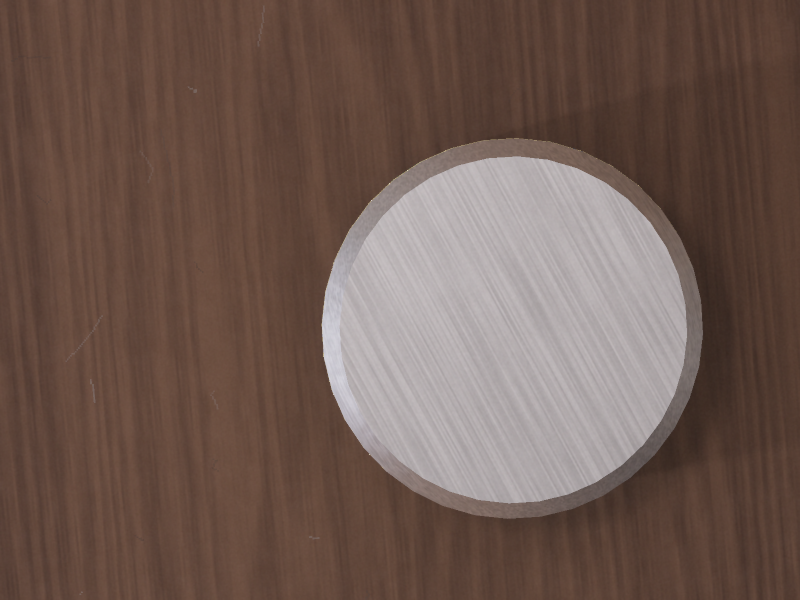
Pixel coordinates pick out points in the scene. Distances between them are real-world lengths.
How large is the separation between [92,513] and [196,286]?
59 mm

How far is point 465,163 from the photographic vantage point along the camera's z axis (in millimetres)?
542

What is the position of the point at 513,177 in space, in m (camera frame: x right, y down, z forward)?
(0.025, -0.027, 0.542)

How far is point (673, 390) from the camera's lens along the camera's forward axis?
54.5cm

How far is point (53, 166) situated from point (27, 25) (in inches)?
1.32

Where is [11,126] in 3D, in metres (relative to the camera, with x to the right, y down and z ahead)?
(-0.091, -0.041, 0.576)

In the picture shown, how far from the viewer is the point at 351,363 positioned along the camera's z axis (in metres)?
0.544

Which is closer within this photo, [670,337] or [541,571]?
[670,337]

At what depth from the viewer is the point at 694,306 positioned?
0.546 m

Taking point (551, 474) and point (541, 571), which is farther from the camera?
point (541, 571)

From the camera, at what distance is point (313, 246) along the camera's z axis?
22.75 inches

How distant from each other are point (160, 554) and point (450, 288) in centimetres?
10.0

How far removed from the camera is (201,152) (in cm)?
57.7

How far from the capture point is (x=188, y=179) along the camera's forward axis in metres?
0.577

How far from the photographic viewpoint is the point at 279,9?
22.63 inches

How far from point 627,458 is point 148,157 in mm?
133
